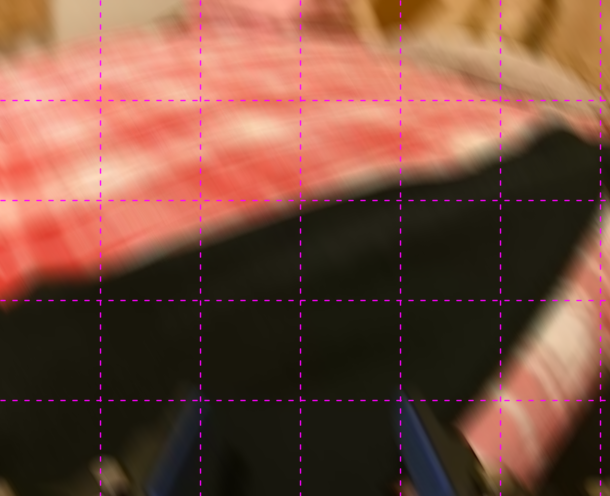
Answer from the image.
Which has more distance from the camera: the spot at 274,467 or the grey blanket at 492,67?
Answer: Of the grey blanket at 492,67 and the spot at 274,467, the camera is farther from the grey blanket at 492,67.
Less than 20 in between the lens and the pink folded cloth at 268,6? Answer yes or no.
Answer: No
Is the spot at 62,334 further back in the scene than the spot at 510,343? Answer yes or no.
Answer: No
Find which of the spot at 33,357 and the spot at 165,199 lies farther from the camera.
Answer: Between the spot at 33,357 and the spot at 165,199, the more distant from the lens is the spot at 165,199.
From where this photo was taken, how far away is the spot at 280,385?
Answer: Measured from the camera, the spot at 280,385 is 5.8 in away.
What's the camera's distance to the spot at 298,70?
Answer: The spot at 298,70 lies at roughly 25.5 in from the camera.
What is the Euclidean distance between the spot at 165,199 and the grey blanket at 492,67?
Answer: A straight line from the spot at 165,199 to the grey blanket at 492,67 would be 33.2 in long.
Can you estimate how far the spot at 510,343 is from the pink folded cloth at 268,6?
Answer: The 3D distance between the pink folded cloth at 268,6 and the spot at 510,343 comes to 50.4 in.
